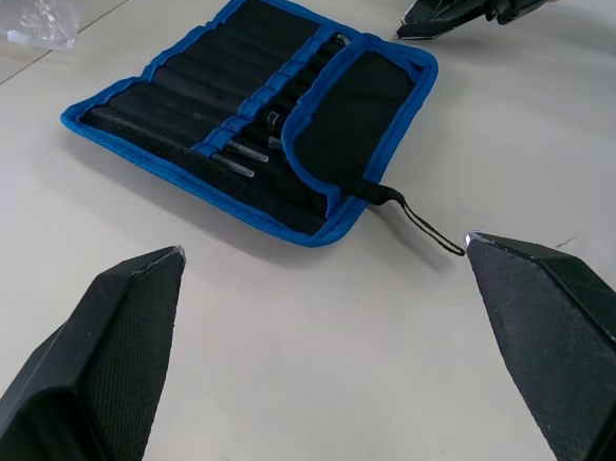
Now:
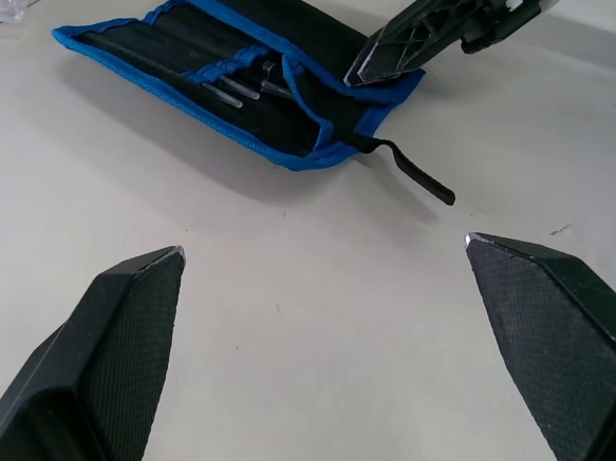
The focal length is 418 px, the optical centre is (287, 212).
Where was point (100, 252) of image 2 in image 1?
hidden
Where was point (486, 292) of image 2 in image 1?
on the gripper
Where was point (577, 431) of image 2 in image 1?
on the gripper
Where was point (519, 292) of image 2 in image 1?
on the gripper
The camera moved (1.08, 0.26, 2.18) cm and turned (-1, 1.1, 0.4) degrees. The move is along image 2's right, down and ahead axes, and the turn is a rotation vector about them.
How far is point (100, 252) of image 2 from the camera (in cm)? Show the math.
In image 1: hidden, so can't triangulate
Estimated depth ≈ 17.4 cm
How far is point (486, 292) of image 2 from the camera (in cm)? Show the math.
In image 1: it moves with the camera, so can't triangulate
Estimated depth ≈ 9.4 cm
